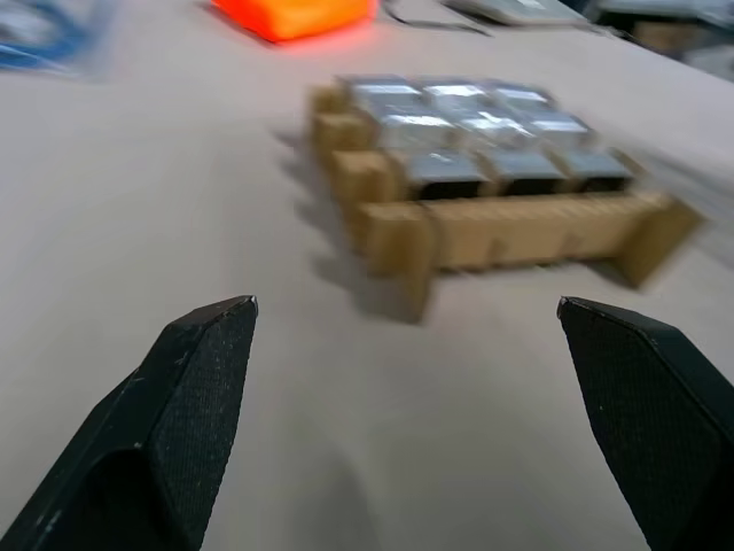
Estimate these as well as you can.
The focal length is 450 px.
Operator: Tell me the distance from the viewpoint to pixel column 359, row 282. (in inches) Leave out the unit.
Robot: 8.4
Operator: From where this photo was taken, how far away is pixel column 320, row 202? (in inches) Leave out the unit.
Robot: 10.3
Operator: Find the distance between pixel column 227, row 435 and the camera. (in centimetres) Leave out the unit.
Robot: 8.2
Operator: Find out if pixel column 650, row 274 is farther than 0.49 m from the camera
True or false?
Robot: false
